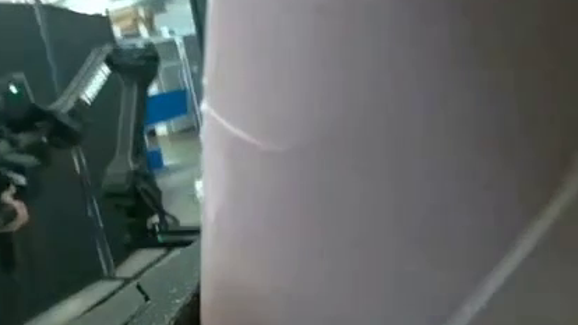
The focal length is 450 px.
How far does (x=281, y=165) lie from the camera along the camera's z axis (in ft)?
0.201

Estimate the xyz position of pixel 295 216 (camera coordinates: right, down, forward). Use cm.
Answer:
(0.1, 0.8, 6.2)

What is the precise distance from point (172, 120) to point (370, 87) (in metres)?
4.486

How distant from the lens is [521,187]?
56 mm

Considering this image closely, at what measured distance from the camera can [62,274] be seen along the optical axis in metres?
2.473

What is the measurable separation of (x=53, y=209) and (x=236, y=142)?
2.726 metres

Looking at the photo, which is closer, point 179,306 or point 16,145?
point 179,306

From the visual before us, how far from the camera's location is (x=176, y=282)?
7.4 centimetres

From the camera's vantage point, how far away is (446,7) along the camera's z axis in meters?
0.055

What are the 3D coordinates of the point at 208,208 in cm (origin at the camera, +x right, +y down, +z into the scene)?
(-1.3, 0.7, 7.0)

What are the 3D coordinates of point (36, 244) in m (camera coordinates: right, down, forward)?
(-1.361, 0.445, 2.352)

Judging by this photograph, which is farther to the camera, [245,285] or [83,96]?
[83,96]

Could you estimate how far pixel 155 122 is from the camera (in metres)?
4.175

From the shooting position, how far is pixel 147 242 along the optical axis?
854 mm

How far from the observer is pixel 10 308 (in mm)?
2208

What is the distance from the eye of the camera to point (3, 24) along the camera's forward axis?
6.556 ft

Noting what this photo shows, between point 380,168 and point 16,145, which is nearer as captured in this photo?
point 380,168

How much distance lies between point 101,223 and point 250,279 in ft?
9.550
